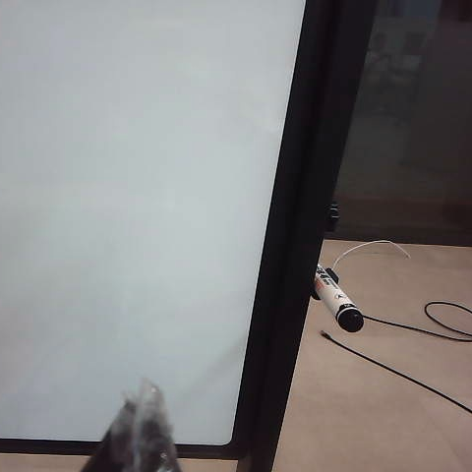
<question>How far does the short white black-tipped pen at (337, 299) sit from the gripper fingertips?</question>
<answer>I estimate 0.224 m.</answer>
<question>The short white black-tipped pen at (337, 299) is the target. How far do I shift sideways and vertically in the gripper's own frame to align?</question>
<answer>You'd move 0.107 m to the right and 0.106 m down.</answer>
